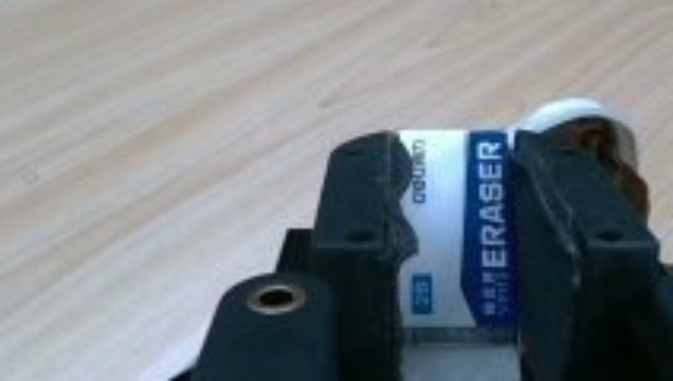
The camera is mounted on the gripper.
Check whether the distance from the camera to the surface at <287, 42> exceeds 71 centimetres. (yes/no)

No

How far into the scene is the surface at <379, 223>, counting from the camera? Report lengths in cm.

Roughly 8.6 centimetres from the viewpoint.

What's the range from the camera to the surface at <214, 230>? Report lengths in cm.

It's about 29.4 centimetres away.

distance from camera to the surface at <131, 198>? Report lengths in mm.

Roughly 304 millimetres.

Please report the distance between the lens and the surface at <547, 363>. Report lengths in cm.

About 8.7 centimetres.

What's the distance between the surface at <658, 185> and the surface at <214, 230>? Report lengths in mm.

They're about 206 millimetres apart.

